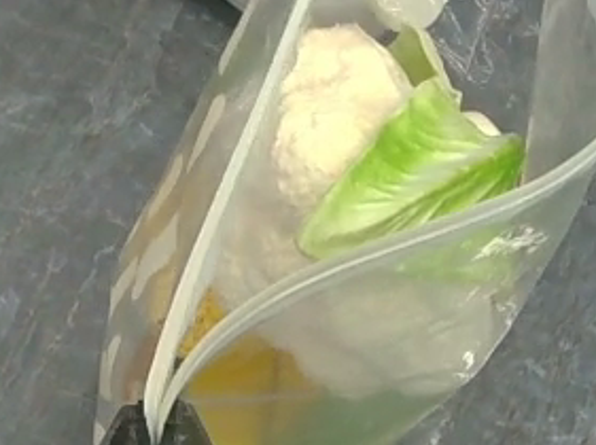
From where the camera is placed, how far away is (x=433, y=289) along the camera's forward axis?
0.18 metres

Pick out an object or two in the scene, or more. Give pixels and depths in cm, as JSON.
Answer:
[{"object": "green leaf", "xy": [410, 170], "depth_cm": 19.5}]

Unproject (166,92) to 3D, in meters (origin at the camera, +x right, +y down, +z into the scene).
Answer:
(-0.074, -0.072, 0.468)

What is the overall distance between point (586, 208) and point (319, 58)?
238 millimetres

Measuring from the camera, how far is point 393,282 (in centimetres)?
18.0

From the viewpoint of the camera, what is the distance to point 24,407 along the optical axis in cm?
39.0

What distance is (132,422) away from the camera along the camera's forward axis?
130 mm

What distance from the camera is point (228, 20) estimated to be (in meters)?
0.49

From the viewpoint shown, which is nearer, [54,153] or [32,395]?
[32,395]

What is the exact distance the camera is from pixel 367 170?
194 mm

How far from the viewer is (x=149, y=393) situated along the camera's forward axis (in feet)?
0.45

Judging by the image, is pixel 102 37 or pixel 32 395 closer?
pixel 32 395

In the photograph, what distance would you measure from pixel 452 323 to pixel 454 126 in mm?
47

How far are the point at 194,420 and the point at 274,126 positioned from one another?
0.311 feet

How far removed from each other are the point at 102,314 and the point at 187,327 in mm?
271

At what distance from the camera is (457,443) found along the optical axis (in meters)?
0.37

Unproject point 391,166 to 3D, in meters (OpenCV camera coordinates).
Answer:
(0.020, -0.012, 0.195)
